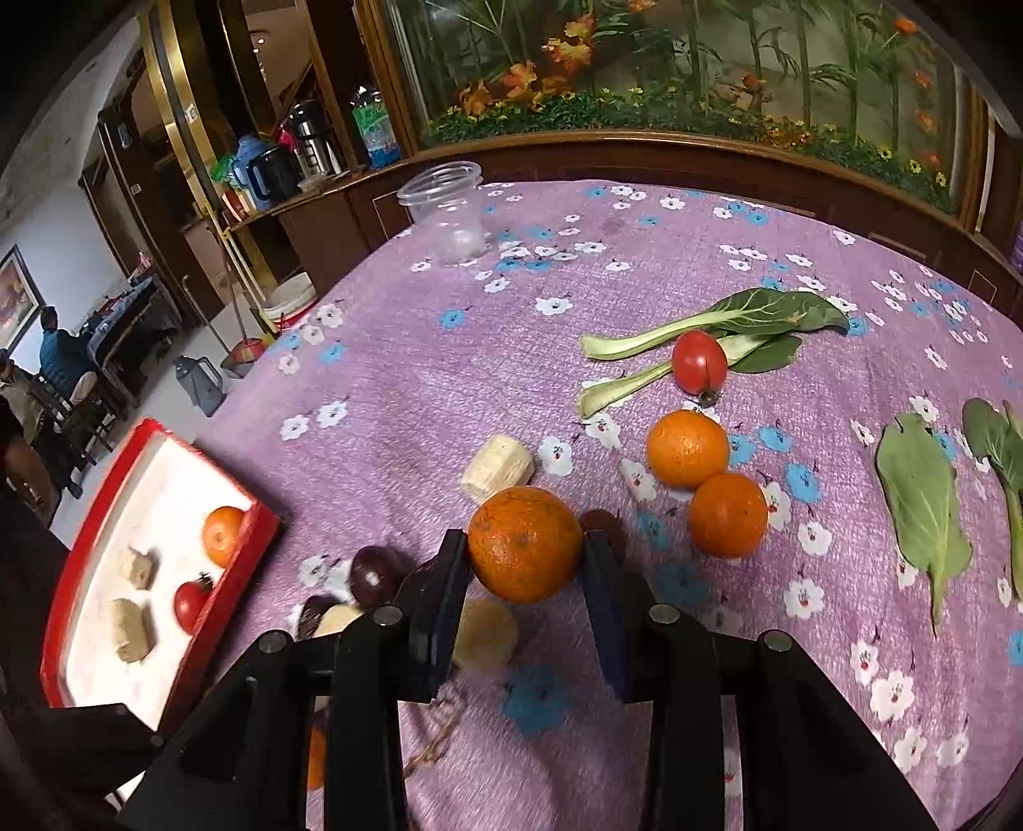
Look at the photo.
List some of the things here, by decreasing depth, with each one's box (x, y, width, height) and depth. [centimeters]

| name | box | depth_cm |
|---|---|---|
| gray thermos jug | [175, 355, 51, 62] | 153.7 |
| white bucket | [265, 272, 53, 60] | 147.1 |
| black electric kettle | [247, 144, 54, 59] | 100.5 |
| clear plastic cup | [397, 161, 89, 103] | 28.9 |
| green leafy vegetable | [581, 288, 267, 73] | 21.1 |
| green leafy vegetable | [715, 334, 57, 32] | 20.3 |
| green leafy vegetable | [730, 334, 72, 40] | 20.3 |
| green leafy vegetable | [577, 361, 94, 58] | 20.2 |
| red cherry tomato | [671, 330, 57, 66] | 18.1 |
| beige root vegetable chunk | [461, 433, 74, 71] | 16.5 |
| beige root vegetable chunk | [313, 604, 49, 33] | 13.4 |
| beige root vegetable chunk | [453, 598, 66, 78] | 12.6 |
| brown twig | [403, 685, 62, 94] | 12.2 |

